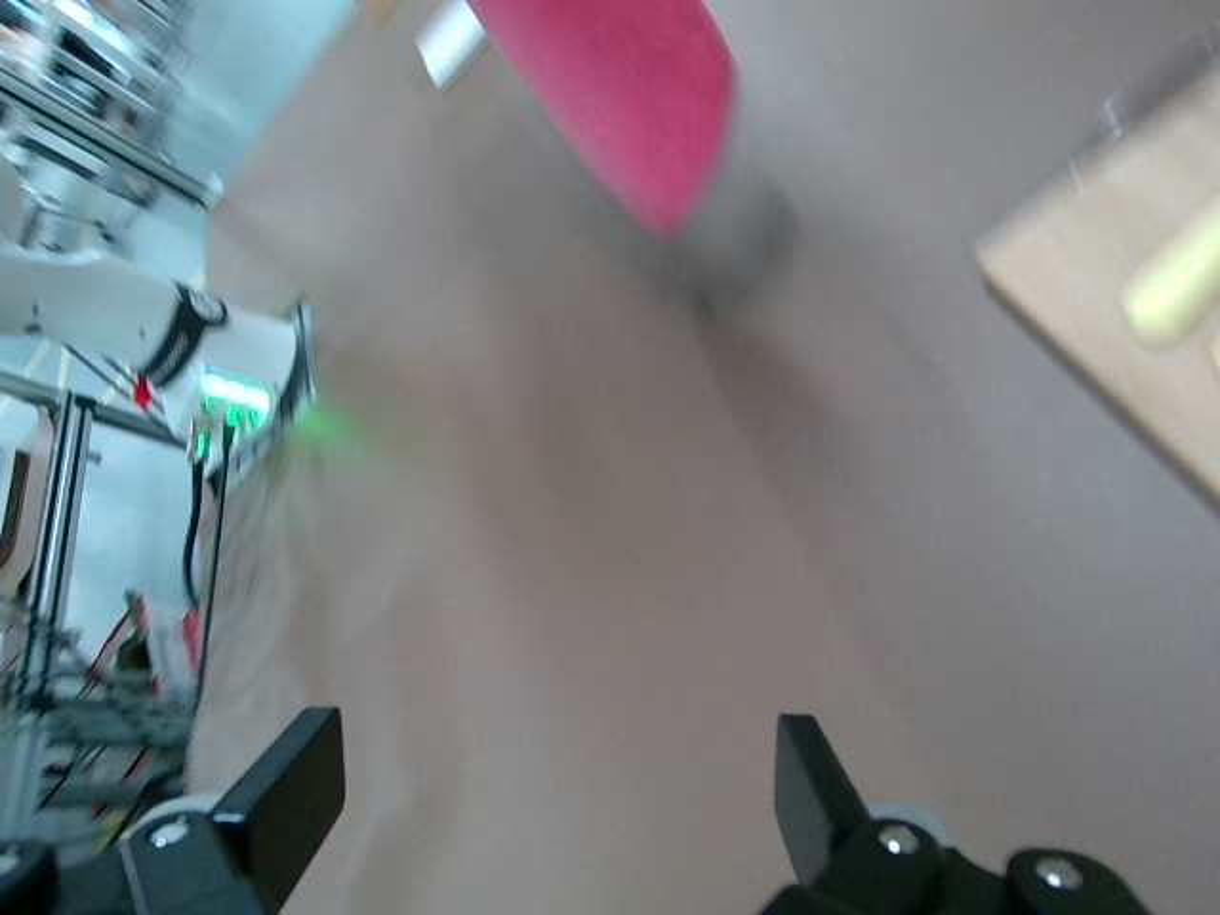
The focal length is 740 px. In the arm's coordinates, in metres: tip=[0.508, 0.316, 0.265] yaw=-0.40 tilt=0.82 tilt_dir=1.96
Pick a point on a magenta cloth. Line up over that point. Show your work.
Magenta cloth: at (630, 75)
Spot straight below the gripper: (921, 756)
Gap right in the image: about -0.010 m
Gap up in the image: about 0.268 m
Image right, in the arm's axes = (cos(yaw), sin(yaw)) = (cos(-0.40), sin(-0.40)) = (0.921, -0.389)
Image up, in the arm's axes = (-sin(yaw), cos(yaw)) = (0.389, 0.921)
Move = gap right * image right + gap up * image up = -0.010 * (0.921, -0.389) + 0.268 * (0.389, 0.921) = (0.095, 0.251) m
Target = tip + move = (0.508, 0.316) + (0.095, 0.251) = (0.603, 0.567) m
Distance to move = sqrt(0.095^2 + 0.251^2) = 0.268 m
Already lined up (within 0.02 m)? 0.268 >= 0.02, so no
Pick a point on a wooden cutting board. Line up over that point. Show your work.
Wooden cutting board: at (1060, 262)
Spot straight below the gripper: (921, 756)
Gap right in the image: about 0.118 m
Gap up in the image: about 0.237 m
Image right, in the arm's axes = (cos(yaw), sin(yaw)) = (cos(-0.40), sin(-0.40)) = (0.921, -0.389)
Image up, in the arm's axes = (-sin(yaw), cos(yaw)) = (0.389, 0.921)
Move = gap right * image right + gap up * image up = 0.118 * (0.921, -0.389) + 0.237 * (0.389, 0.921) = (0.201, 0.172) m
Target = tip + move = (0.508, 0.316) + (0.201, 0.172) = (0.709, 0.488) m
Distance to move = sqrt(0.201^2 + 0.172^2) = 0.265 m
Already lined up (within 0.02 m)? 0.265 >= 0.02, so no
